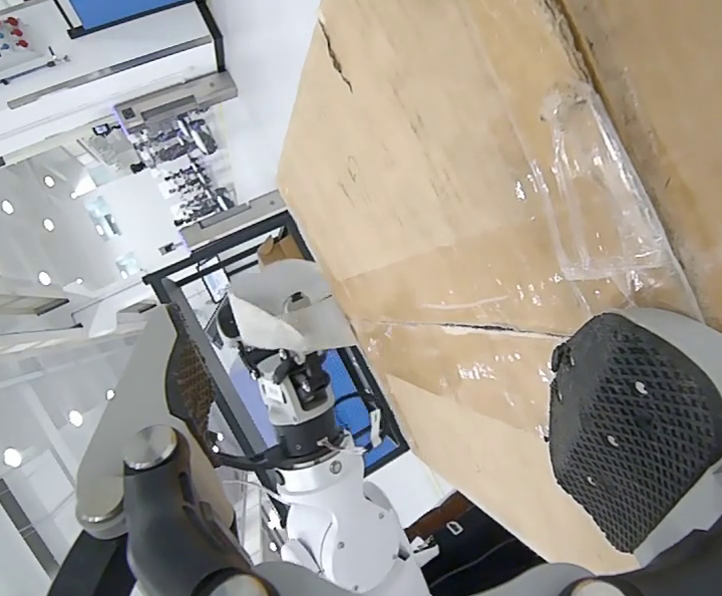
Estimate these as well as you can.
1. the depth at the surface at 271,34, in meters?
2.982 m or so.
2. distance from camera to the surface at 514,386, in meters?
I'd say 0.157 m.
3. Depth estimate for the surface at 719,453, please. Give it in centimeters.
Around 6.4 cm.
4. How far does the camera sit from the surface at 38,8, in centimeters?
Somewhere near 357.1 cm.
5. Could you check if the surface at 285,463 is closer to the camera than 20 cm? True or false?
False.
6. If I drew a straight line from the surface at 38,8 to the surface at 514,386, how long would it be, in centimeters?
About 463.7 cm.
